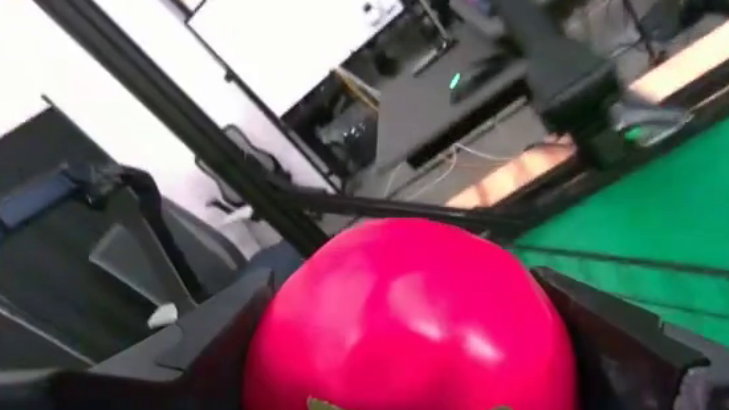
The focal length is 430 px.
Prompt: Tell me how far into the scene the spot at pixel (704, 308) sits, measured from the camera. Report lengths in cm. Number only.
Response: 33.3

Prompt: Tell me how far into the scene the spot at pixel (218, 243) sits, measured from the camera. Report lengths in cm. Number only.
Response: 241.6

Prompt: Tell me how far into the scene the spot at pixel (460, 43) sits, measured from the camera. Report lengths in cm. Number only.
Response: 122.6

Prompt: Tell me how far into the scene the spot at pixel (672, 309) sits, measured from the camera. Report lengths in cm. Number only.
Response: 34.9

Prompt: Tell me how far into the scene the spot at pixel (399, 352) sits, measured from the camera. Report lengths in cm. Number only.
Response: 6.9

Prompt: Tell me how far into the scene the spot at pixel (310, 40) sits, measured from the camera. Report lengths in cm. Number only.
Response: 331.3

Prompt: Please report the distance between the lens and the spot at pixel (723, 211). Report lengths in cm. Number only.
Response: 38.2

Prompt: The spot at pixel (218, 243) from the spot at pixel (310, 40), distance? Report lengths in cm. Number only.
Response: 176.7

